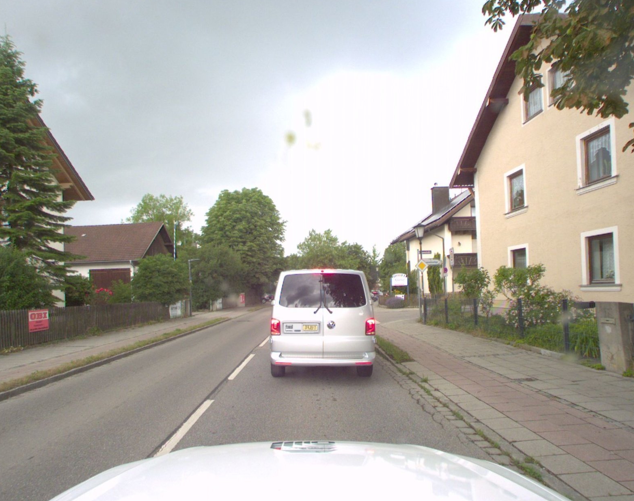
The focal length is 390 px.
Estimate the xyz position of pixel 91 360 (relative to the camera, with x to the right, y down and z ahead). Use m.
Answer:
(-4.94, 2.38, 8.16)

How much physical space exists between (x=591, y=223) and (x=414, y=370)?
7.77 meters

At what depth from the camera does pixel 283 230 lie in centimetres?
5078

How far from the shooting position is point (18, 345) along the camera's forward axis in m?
9.99

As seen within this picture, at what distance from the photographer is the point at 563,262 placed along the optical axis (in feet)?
41.7

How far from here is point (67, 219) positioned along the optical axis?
1363 cm

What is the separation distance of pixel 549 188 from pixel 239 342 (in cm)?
1115

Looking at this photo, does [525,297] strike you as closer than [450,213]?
Yes

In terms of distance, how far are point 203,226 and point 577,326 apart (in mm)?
43511

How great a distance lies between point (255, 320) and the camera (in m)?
22.3

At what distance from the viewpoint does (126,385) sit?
20.9 ft

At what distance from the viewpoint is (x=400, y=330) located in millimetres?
14302

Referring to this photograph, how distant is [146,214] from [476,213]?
36866mm

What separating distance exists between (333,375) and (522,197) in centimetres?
1227

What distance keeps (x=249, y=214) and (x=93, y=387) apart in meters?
41.3

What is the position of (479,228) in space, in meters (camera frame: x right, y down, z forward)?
(7.03, -0.88, 17.74)

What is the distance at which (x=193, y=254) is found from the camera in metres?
36.0

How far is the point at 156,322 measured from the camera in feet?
64.1

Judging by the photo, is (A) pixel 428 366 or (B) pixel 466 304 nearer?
(A) pixel 428 366

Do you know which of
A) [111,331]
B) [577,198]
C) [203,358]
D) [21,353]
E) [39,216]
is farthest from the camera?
[111,331]

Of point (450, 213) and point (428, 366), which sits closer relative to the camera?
point (428, 366)

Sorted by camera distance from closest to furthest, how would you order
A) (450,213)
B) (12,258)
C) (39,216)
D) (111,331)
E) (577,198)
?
(12,258)
(577,198)
(39,216)
(111,331)
(450,213)

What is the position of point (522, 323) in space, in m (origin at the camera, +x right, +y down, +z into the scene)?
(4.83, 1.74, 9.44)
